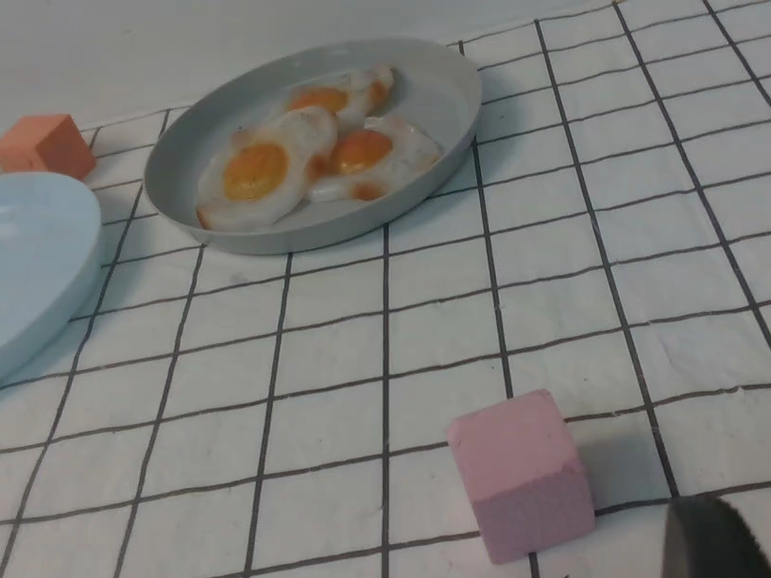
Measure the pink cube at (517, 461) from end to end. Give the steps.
Physical size ≈ 4.8 cm
Edges: (497, 404), (549, 546)
Size in pixels = √((549 − 497)² + (546 − 404)²) = 151 px
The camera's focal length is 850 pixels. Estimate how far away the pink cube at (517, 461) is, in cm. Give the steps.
Distance = focal length × physical size ÷ size in pixels = 850 × 4.8 ÷ 151 = 27.0 cm
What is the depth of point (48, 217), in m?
0.486
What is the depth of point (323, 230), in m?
0.404
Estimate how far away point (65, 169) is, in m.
0.509
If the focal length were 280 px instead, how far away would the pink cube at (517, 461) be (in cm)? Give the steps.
Distance = focal length × physical size ÷ size in pixels = 280 × 4.8 ÷ 151 = 8.9 cm
